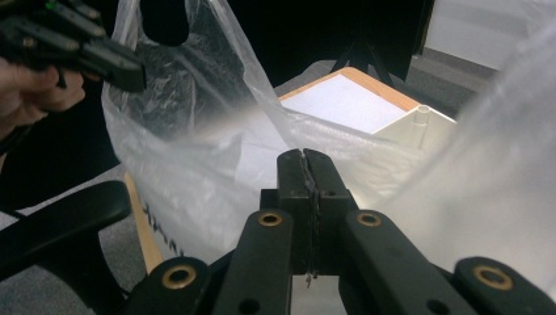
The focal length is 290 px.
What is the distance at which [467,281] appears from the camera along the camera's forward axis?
0.055 m

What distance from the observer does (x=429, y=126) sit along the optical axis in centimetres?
44.5

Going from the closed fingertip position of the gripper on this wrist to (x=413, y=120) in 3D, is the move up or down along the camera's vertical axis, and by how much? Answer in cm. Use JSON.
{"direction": "up", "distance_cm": 6.4}

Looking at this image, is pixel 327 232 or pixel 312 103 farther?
pixel 312 103

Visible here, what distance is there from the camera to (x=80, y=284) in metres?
0.524

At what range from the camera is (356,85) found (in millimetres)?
646

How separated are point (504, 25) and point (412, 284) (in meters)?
1.866

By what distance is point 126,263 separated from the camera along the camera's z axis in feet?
3.783

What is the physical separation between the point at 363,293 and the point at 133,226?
4.606 feet

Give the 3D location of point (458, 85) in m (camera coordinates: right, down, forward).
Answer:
(1.084, -0.427, 1.698)

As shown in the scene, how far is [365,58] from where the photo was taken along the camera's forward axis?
1.535 meters

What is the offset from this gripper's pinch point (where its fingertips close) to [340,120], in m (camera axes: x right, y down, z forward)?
(0.117, -0.081, 0.460)

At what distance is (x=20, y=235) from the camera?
0.418m

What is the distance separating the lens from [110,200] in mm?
462

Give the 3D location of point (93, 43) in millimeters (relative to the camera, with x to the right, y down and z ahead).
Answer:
(-136, -84, 210)

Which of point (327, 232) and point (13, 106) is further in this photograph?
point (13, 106)

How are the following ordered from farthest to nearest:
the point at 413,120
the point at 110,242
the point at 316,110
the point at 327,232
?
the point at 110,242 > the point at 316,110 > the point at 413,120 > the point at 327,232

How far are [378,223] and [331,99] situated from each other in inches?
22.83

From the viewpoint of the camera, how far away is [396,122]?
42.8 centimetres

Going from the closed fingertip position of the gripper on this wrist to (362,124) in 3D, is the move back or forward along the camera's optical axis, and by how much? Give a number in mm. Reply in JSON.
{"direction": "forward", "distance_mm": 442}

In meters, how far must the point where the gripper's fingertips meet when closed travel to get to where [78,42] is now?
0.203

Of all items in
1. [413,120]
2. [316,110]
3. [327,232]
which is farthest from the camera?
[316,110]

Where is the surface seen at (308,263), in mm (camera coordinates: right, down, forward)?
(9, 31, 82)

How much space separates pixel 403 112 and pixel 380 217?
548 millimetres

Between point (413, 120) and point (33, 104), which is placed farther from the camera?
point (413, 120)

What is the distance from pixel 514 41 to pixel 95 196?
1.850 m
